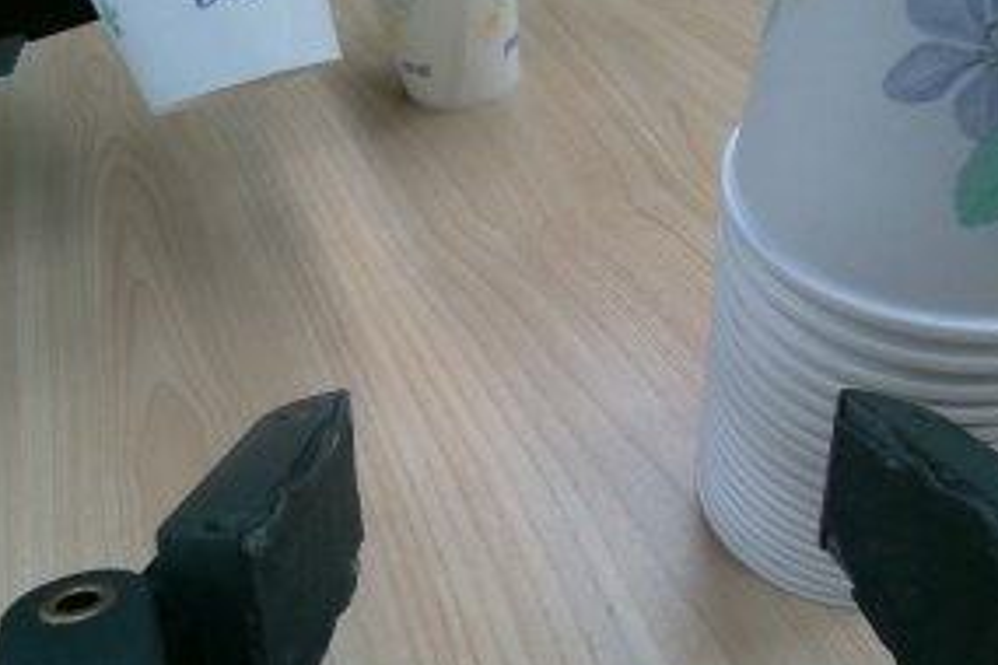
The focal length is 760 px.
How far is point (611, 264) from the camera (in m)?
0.262
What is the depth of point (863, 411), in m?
0.104
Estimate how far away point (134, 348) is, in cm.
26.8
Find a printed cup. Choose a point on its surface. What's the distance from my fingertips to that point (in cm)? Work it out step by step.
Where the fingertips would meet: at (590, 446), depth: about 11.2 cm
Printed cup: at (208, 36), depth: about 18.3 cm
Ahead = object depth - fingertip depth = 18.3 - 11.2 = 7.1 cm
Right of the fingertips: about -8.7 cm
Down from the fingertips: about -9.5 cm
Total distance = sqrt(ahead^2 + right^2 + down^2) = sqrt(7.1^2 + (-8.7)^2 + (-9.5)^2) = 14.7 cm
